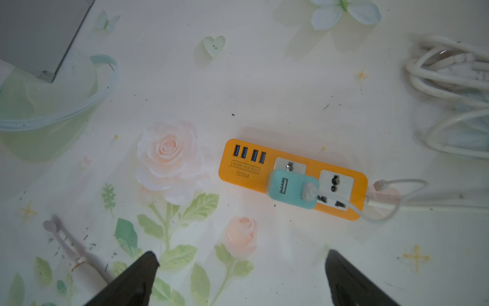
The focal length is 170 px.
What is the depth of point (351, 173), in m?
0.184
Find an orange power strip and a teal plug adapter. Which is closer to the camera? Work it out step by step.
Orange power strip: at (246, 169), depth ≈ 19.9 cm
Teal plug adapter: at (291, 189), depth ≈ 14.7 cm
Depths: 14.7 < 19.9
Answer: teal plug adapter
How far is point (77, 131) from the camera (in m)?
0.271
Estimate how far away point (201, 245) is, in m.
0.227
